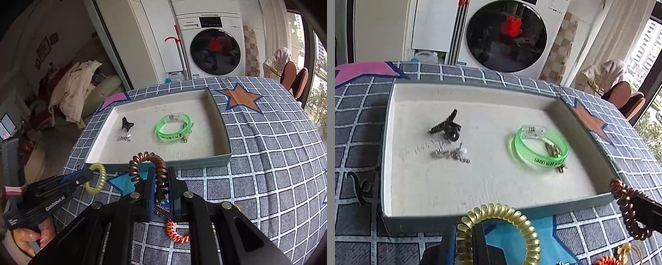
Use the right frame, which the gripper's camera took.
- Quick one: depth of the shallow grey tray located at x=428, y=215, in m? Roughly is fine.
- Looks like 0.13 meters.
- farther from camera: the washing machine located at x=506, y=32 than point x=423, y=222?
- Yes
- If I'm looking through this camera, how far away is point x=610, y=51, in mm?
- It's roughly 1110 millimeters from the lens.
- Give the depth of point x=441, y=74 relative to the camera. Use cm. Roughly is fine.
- That's 36 centimeters.
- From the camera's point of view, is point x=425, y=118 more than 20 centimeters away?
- Yes
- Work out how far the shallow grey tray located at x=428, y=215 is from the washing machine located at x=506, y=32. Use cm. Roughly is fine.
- I get 122 centimeters.
